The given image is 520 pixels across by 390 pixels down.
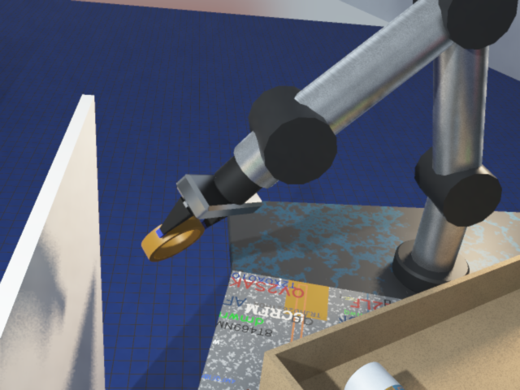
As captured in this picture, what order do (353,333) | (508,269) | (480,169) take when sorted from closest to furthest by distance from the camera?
(353,333) → (480,169) → (508,269)

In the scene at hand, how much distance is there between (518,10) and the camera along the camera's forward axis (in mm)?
4158

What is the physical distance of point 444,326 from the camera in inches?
35.82

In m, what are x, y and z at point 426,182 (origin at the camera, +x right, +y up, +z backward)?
(0.255, 0.019, -0.927)

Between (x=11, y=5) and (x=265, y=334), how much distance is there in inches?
173.88

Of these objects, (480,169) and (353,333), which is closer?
(353,333)

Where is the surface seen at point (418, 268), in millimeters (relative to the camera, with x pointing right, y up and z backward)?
(257, -119, -979)

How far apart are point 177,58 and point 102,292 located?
90.42 inches

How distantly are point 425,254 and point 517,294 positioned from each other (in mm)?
174

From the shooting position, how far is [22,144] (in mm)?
2695

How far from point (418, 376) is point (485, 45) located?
44.1 centimetres

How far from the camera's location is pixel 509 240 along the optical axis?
114.8 centimetres

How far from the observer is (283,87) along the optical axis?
0.79m

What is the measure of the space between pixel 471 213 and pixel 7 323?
0.65 metres

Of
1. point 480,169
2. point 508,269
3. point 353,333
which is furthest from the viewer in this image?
point 508,269

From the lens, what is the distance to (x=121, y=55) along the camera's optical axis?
150.71 inches

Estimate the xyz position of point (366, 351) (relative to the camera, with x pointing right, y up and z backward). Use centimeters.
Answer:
(14.8, -21.7, -84.0)

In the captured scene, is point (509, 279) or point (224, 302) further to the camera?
point (509, 279)

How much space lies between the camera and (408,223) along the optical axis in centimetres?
116.2

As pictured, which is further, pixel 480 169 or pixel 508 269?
pixel 508 269

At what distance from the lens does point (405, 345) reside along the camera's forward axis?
86.5 centimetres

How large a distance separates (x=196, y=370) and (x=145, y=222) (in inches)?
29.59

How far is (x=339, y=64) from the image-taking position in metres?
0.76
